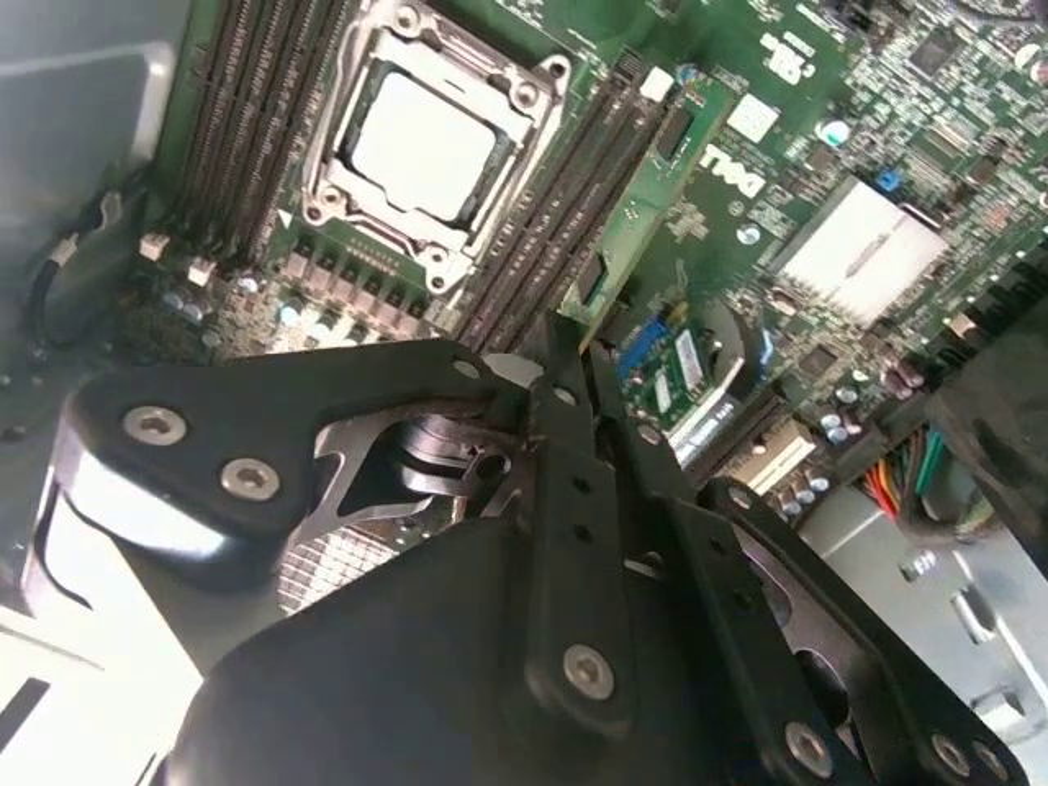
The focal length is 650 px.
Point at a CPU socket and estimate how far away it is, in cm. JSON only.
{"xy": [434, 138], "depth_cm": 23.2}
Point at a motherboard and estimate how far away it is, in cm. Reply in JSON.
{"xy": [780, 200], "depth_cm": 24.0}
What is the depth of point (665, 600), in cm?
9.2
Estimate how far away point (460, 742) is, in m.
0.061
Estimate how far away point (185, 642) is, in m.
0.067
